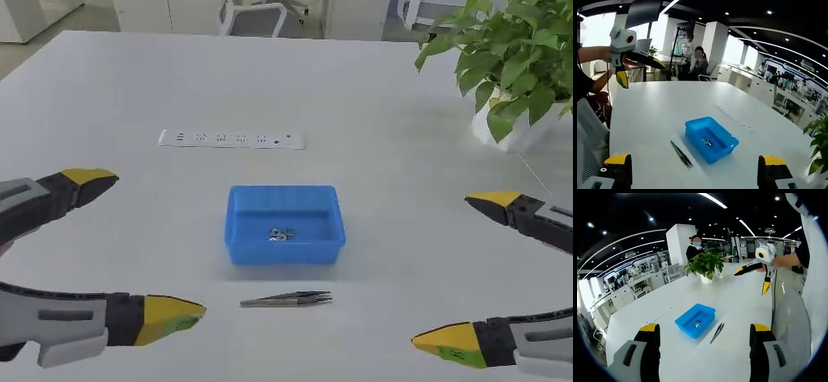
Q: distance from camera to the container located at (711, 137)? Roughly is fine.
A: About 396mm.
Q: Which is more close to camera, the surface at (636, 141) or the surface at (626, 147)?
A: The surface at (626, 147).
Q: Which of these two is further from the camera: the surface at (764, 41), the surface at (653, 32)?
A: The surface at (764, 41).
